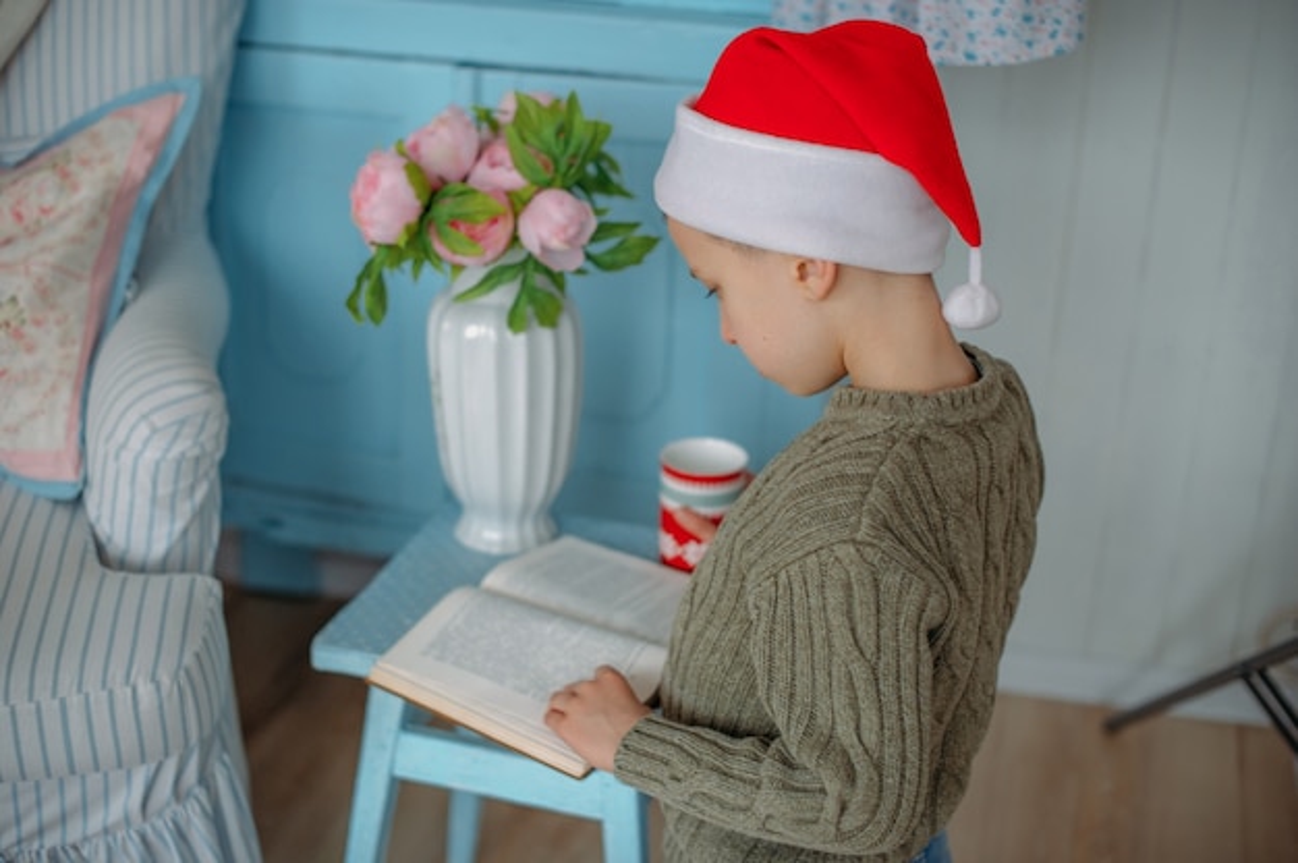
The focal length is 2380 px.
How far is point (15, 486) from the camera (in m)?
2.402
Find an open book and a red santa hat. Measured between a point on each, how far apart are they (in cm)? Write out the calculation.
Open book: at (535, 642), depth ≈ 210.2 cm
Red santa hat: at (828, 154), depth ≈ 171.4 cm
Difference across the image ≈ 44.8 cm
Depth difference = 210.2 - 171.4 = 38.8 cm
Straight-line distance = √(difference across the image² + depth difference²) = √(44.8² + 38.8²) = 59.3 cm
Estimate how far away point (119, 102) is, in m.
2.568
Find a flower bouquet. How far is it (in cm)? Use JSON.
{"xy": [496, 206], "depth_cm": 219.8}
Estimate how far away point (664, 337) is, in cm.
277.9
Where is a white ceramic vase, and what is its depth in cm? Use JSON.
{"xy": [502, 413], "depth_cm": 230.3}
